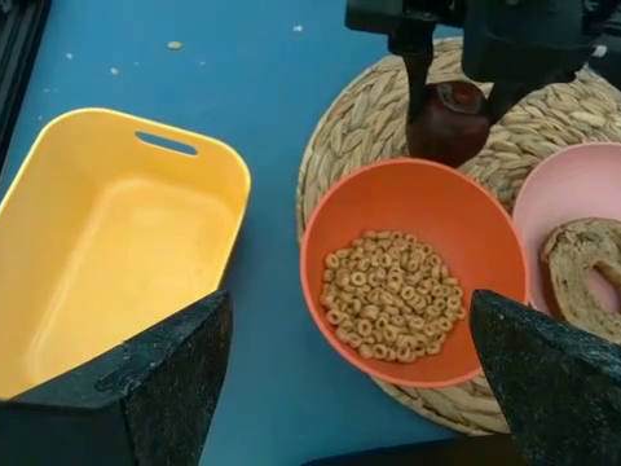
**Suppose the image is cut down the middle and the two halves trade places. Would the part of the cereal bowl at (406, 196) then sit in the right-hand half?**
No.

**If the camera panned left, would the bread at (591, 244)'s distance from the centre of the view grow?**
Yes.

